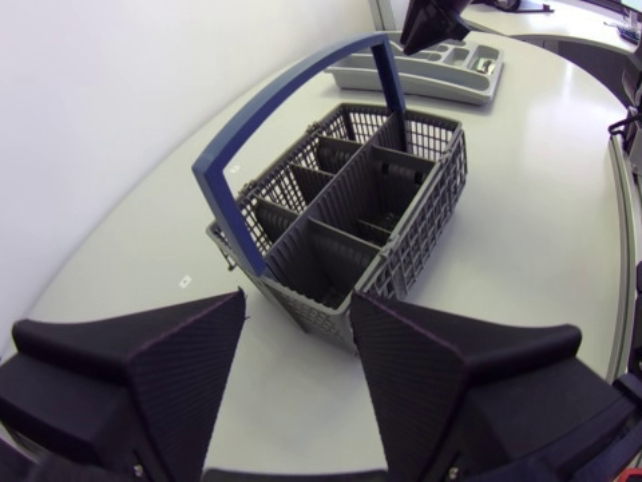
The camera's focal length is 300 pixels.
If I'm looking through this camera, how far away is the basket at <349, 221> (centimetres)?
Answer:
roughly 28.5 centimetres
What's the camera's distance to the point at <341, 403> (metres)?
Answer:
roughly 0.247 metres
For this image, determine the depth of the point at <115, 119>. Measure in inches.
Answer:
roughly 20.7 inches
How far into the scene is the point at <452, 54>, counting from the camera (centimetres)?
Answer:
roughly 53.3 centimetres
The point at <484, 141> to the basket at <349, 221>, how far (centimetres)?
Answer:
roughly 28.4 centimetres
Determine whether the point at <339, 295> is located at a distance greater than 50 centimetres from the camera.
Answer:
nope
